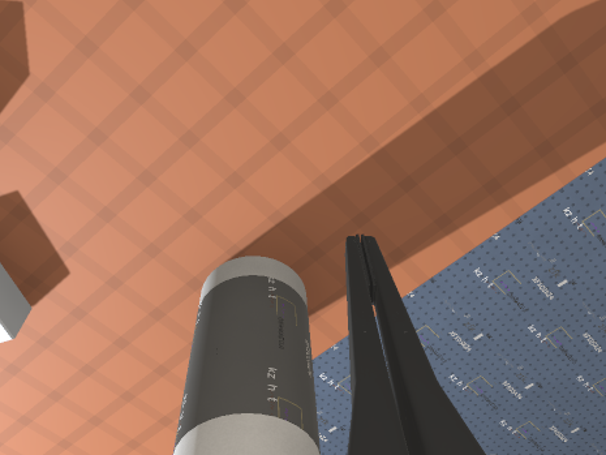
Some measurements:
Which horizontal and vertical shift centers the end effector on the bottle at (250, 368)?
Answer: left: 0.035 meters / down: 0.068 meters
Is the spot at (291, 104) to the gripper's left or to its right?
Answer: left
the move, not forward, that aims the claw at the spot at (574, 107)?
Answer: right: 0.106 meters / up: 0.011 meters
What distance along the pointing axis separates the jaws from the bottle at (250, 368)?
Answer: roughly 0.019 meters
